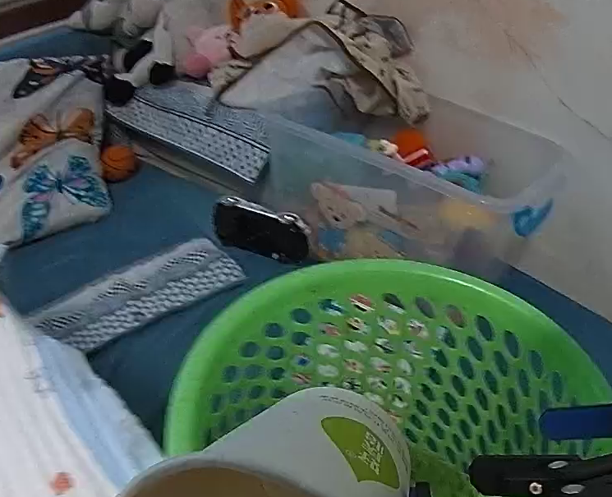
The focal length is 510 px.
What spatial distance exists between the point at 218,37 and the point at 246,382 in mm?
943

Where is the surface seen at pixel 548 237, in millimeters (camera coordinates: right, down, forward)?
(432, -34, 845)

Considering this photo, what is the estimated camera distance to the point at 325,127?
2.866ft

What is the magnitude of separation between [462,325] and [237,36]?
0.891 m

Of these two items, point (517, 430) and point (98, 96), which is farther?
point (98, 96)

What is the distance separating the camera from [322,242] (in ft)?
2.729

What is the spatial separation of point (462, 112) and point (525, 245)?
0.273m

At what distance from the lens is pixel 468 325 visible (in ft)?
1.163

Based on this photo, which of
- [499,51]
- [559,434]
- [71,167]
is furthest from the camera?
[71,167]

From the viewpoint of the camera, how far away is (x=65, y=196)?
3.154ft

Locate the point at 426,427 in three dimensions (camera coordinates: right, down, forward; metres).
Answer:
(0.104, 0.154, 0.409)

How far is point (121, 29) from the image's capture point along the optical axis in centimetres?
116.4

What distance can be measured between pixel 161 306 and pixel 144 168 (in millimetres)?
527

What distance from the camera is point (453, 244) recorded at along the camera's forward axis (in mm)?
662

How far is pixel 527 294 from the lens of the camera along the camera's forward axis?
0.830 meters

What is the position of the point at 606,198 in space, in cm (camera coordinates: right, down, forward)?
(49.3, -10.8, 74.5)

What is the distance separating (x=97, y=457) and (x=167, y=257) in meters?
0.674

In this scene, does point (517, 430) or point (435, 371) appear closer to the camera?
point (517, 430)

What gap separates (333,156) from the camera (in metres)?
0.722

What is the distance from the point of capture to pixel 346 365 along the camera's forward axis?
385mm

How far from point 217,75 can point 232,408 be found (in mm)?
859

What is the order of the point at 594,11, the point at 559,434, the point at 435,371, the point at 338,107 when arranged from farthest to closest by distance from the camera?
the point at 338,107, the point at 594,11, the point at 435,371, the point at 559,434

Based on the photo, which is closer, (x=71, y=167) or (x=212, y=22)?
(x=71, y=167)
